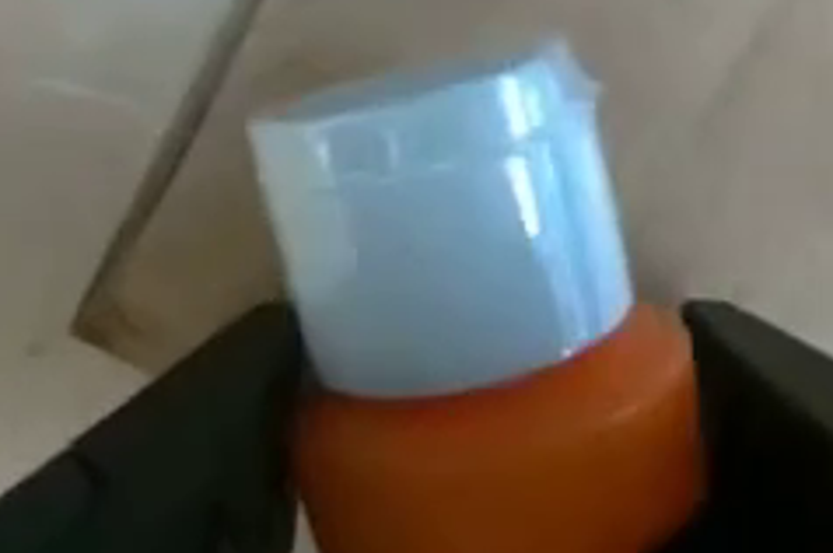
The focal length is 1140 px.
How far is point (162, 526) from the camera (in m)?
0.065
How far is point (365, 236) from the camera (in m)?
0.085
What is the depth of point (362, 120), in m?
0.083
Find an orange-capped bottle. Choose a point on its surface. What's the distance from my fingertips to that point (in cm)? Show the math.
Where the fingertips would meet: pixel (517, 363), depth ≈ 10.9 cm
Orange-capped bottle: pixel (502, 470), depth ≈ 7.9 cm
Ahead = object depth − fingertip depth = 7.9 − 10.9 = -3.0 cm
Right of the fingertips ≈ -0.4 cm
Down from the fingertips ≈ 0.2 cm
Total distance = √(ahead² + right² + down²) = √((-3.0)² + (-0.4)² + 0.2²) = 3.0 cm
